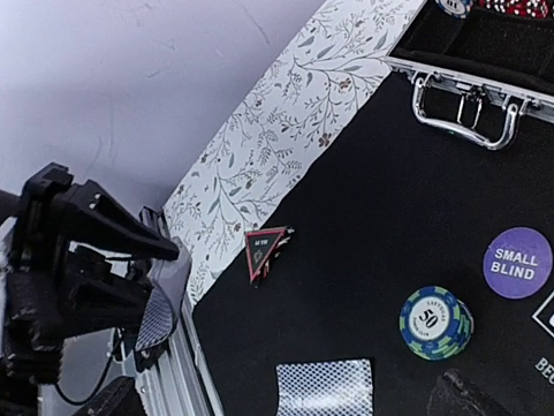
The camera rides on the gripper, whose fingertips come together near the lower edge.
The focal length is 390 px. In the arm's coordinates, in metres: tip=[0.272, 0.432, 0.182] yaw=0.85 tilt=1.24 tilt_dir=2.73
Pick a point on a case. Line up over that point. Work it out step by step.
Case: pixel (506, 77)
Going straight down, the gripper lands at: (476, 413)
Offset right in the image: about 0.100 m
Offset up in the image: about 0.194 m
Image right, in the arm's axes = (cos(yaw), sin(yaw)) = (cos(0.85), sin(0.85)) = (0.660, 0.751)
Image up, in the arm's axes = (-sin(yaw), cos(yaw)) = (-0.751, 0.660)
Move = offset right * image right + offset up * image up = 0.100 * (0.660, 0.751) + 0.194 * (-0.751, 0.660) = (-0.080, 0.203) m
New position = tip + move = (0.272, 0.432) + (-0.080, 0.203) = (0.192, 0.635) m
Distance to move = sqrt((-0.080)^2 + 0.203^2) = 0.218 m
Lined up to begin with (within 0.02 m)? 0.218 >= 0.02, so no
